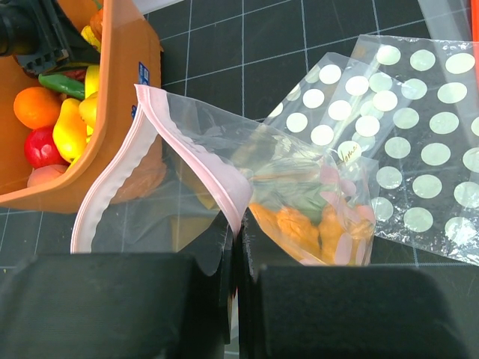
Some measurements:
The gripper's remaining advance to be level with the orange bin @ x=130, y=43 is 34.4 centimetres.
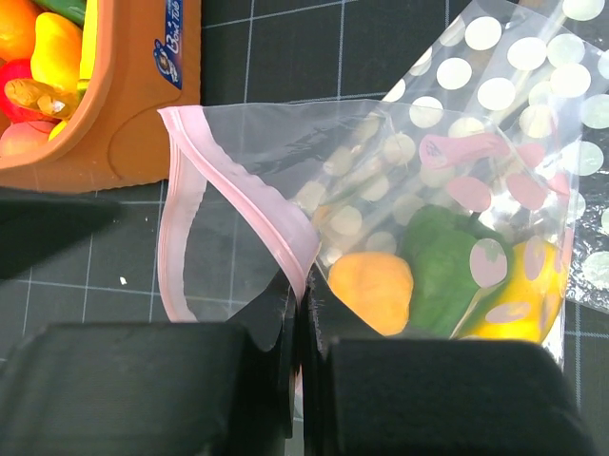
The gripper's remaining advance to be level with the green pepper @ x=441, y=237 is 10.4 centimetres.
